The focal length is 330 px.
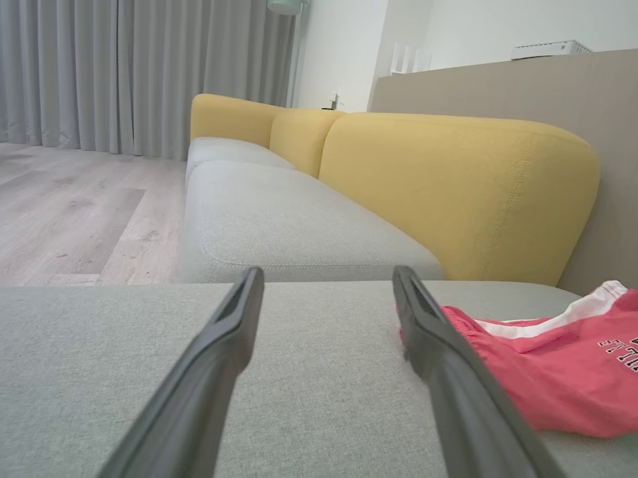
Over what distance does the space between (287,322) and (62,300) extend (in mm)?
231

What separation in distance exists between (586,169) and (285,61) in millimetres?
3429

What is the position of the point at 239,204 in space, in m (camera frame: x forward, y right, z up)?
(0.819, -0.197, 0.087)

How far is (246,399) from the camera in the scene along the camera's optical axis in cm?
23.1

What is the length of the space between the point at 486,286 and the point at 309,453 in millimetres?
459

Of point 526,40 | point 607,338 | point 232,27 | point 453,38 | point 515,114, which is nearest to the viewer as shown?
point 607,338

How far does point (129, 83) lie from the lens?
3105mm

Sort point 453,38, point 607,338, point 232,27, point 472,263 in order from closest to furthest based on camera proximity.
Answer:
point 607,338 < point 472,263 < point 453,38 < point 232,27

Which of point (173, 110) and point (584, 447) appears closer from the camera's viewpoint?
point (584, 447)

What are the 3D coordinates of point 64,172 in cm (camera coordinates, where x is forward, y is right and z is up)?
(225.5, -175.9, 45.8)

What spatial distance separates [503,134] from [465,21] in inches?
48.28

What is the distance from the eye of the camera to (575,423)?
234mm

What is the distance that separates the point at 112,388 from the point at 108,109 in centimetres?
366.1

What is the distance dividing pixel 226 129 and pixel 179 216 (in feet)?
3.903

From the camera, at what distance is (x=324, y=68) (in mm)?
2561

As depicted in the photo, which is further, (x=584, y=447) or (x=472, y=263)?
(x=472, y=263)

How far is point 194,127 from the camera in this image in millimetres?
2677

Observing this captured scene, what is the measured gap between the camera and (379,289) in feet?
1.524

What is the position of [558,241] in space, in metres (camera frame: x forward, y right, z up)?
(0.751, 0.574, -0.007)

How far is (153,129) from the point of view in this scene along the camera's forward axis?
10.822 ft

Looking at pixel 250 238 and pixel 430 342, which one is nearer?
pixel 430 342

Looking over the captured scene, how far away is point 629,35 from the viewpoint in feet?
3.074

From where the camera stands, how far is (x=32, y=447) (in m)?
0.177
